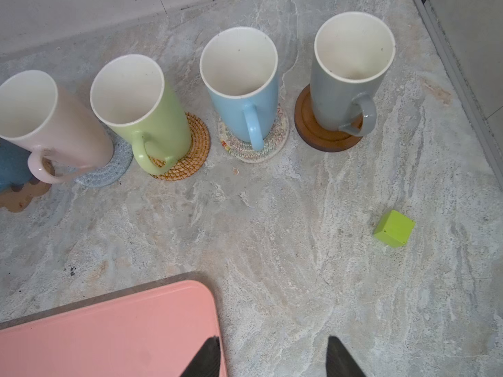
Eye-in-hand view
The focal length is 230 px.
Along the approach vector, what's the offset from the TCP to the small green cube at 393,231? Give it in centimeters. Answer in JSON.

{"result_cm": 17.6}

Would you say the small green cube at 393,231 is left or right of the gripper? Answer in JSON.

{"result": "right"}

